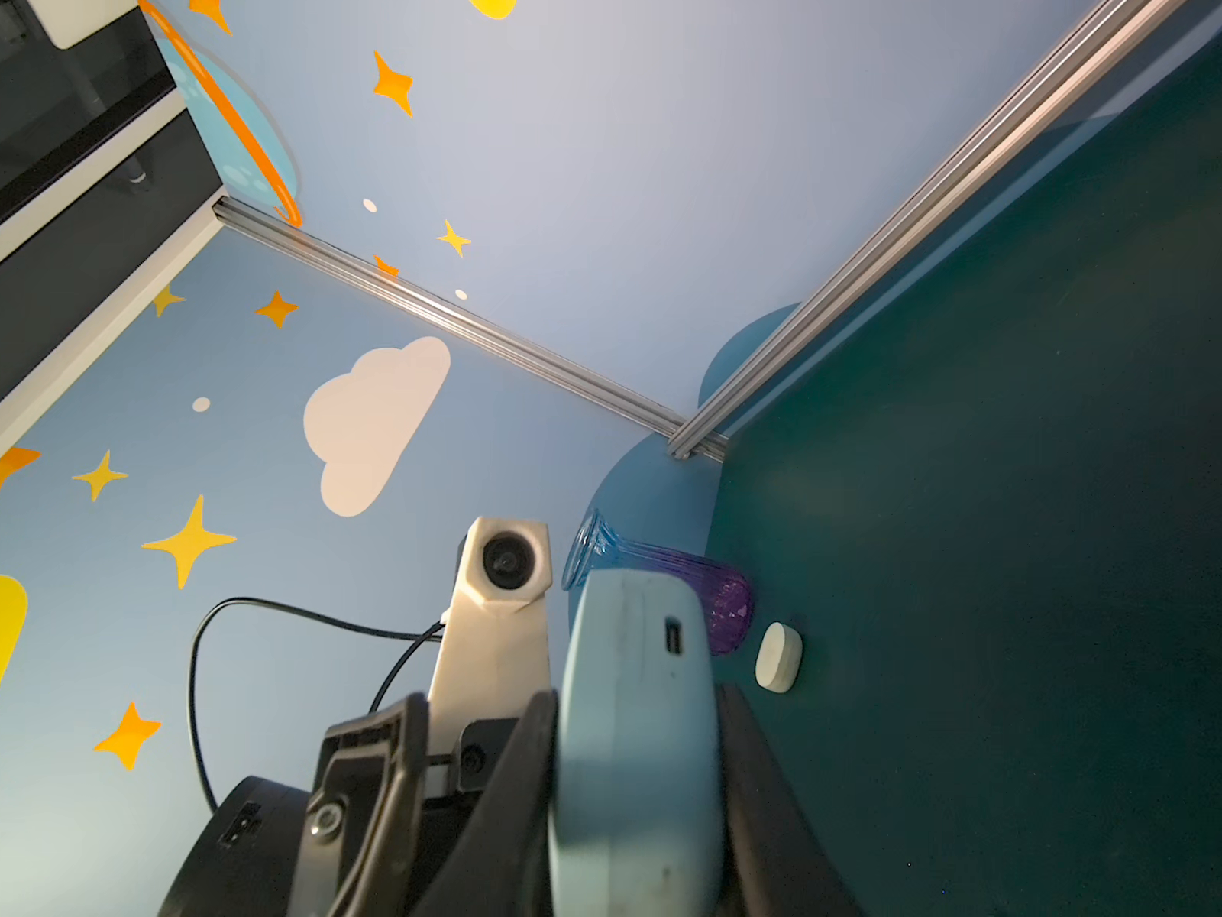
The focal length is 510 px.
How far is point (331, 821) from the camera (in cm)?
13.2
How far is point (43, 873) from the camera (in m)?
0.55
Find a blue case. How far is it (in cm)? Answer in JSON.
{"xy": [639, 800], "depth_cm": 7.1}
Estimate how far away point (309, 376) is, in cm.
81.0
